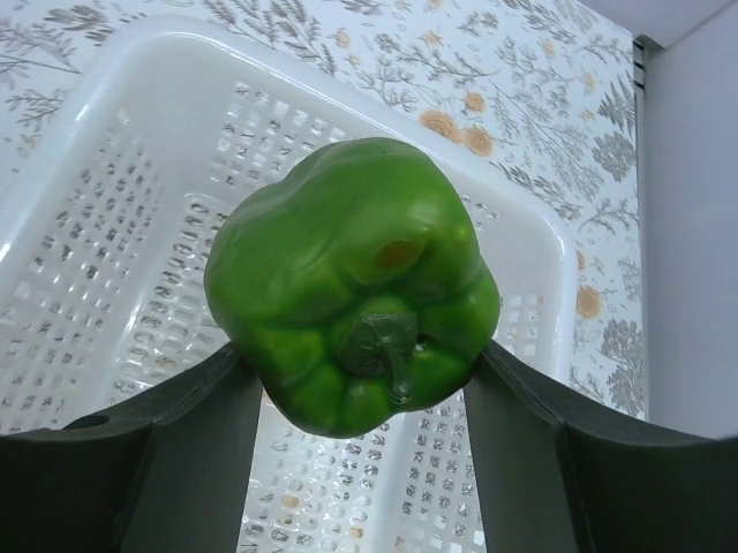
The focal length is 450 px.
Give me the range from the camera to the basket near <186, 115>. Answer: 233 millimetres
Give me the range from the camera to the food near <352, 287>. Answer: 104 millimetres
Edge to edge, how wide is the food near <352, 287>? Answer: 64 millimetres
For the log: distance between the food near <352, 287> and the basket near <186, 115>? Answer: 180 millimetres
